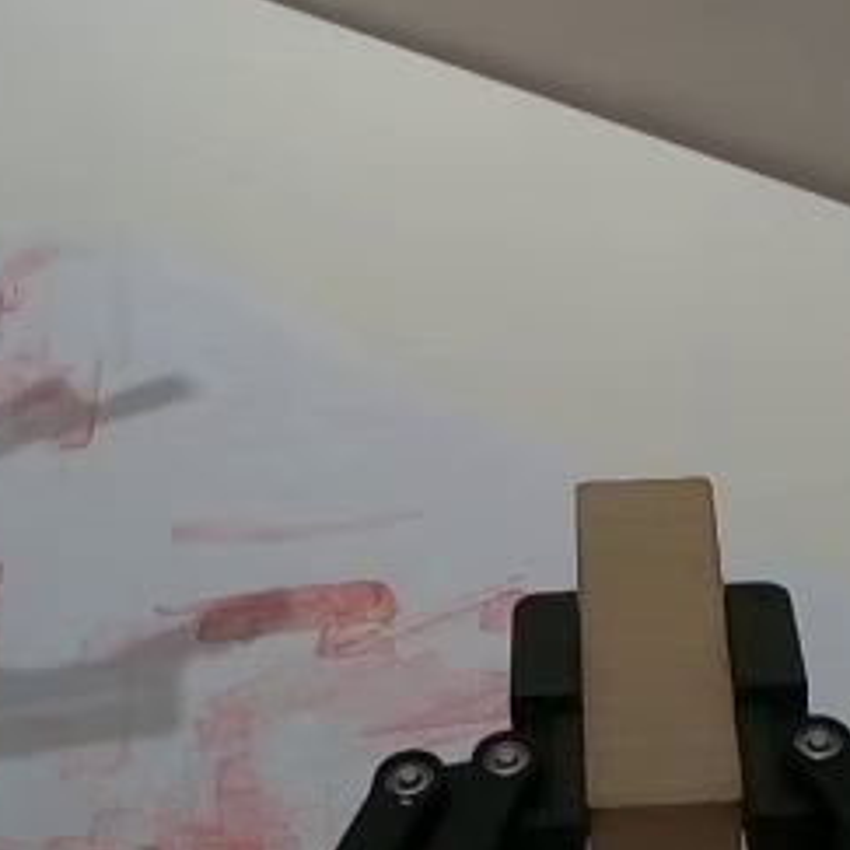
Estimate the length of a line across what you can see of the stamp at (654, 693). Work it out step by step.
Physical span ≈ 1.7 cm
Edges: (582, 697), (736, 690)
Span in pixels = √((736 - 582)² + (697 - 690)²) = 154 px
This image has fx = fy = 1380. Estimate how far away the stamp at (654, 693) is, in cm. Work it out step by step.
Depth = focal length × physical span / span in pixels = 1380 × 1.7 / 154 = 15.2 cm
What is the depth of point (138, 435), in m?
0.334
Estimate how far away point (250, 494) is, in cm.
31.9
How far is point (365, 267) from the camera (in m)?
0.394
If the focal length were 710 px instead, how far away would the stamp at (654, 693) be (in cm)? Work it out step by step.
Depth = focal length × physical span / span in pixels = 710 × 1.7 / 154 = 7.8 cm
